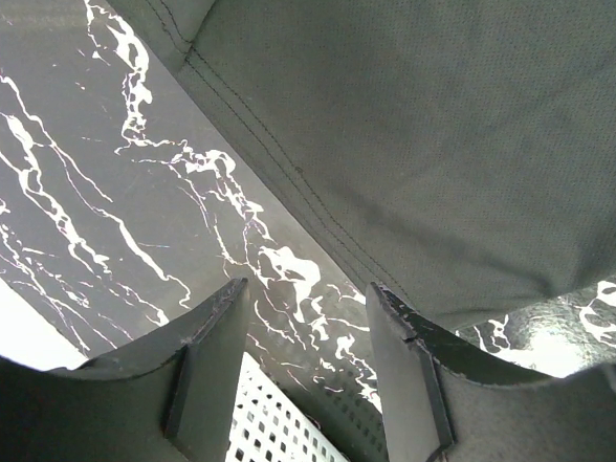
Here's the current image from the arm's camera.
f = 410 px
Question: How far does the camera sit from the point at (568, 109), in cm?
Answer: About 17.0 centimeters.

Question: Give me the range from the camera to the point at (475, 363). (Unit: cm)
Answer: About 7.6 centimeters.

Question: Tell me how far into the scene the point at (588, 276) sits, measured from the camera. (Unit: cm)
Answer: About 20.1 centimeters.

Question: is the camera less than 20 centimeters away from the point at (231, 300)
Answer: Yes.

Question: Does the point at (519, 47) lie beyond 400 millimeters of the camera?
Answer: No.

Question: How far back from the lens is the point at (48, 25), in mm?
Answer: About 218 millimeters.

